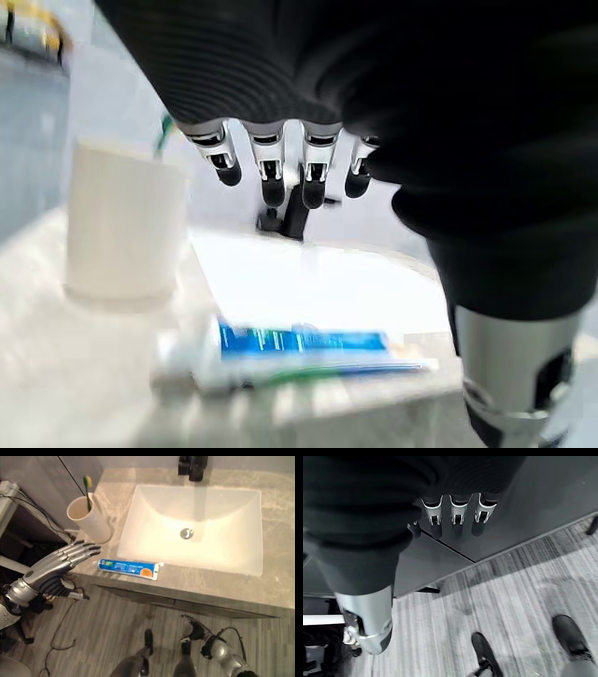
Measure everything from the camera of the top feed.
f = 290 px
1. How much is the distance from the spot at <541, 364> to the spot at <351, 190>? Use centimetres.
13.0 cm
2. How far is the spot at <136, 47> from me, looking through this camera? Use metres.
0.063 m
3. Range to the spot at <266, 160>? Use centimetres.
16.6 cm
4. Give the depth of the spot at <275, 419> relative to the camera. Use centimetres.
16.1 cm
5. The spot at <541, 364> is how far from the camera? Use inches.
2.7 in
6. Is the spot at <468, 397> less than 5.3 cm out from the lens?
No
